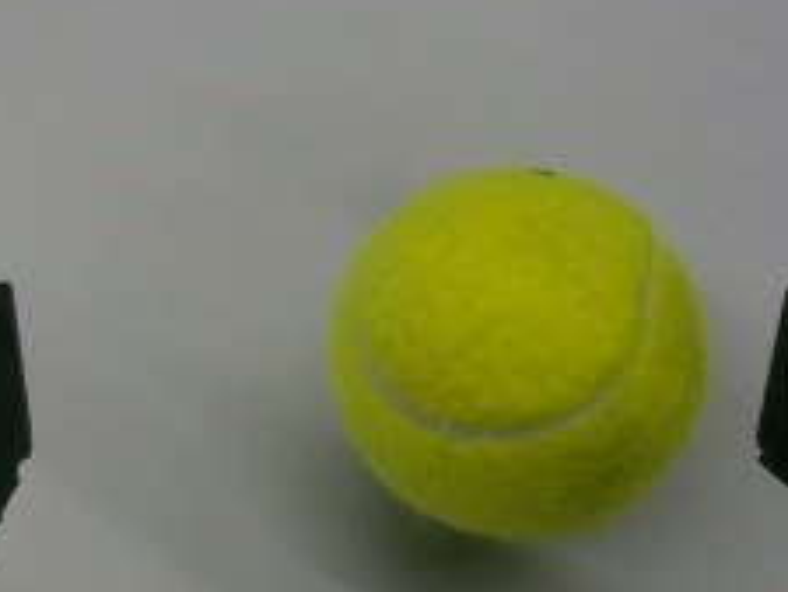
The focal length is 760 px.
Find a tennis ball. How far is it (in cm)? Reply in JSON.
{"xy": [516, 341], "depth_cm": 11.0}
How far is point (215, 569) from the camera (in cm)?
15.7
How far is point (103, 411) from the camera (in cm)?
17.4
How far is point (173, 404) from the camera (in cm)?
17.3
